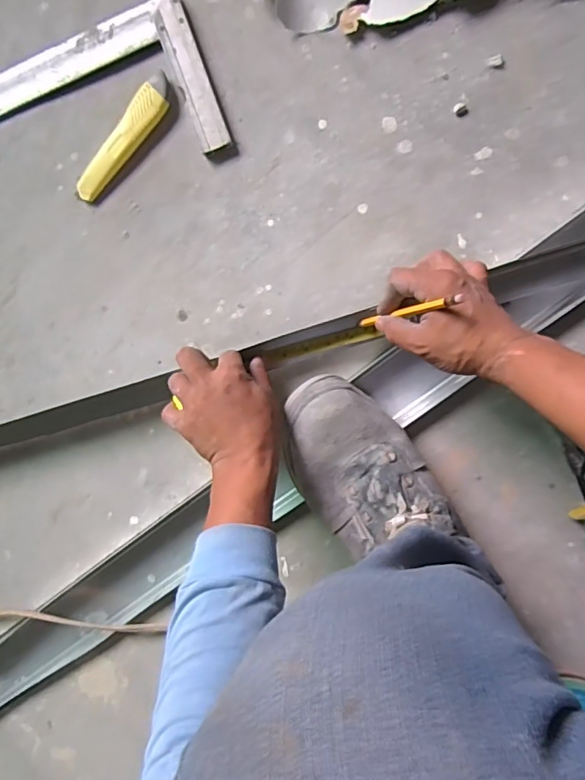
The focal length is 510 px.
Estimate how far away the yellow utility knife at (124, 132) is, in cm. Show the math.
Edges: (166, 77), (83, 201)
Physical span parallel to the image plane: about 16.3 cm
Apparent span = sqrt((166 - 83)^2 + (201 - 77)^2) = 149 px
Distance = focal length * physical span / apparent span = 510 * 16.3 / 149 = 55.8 cm
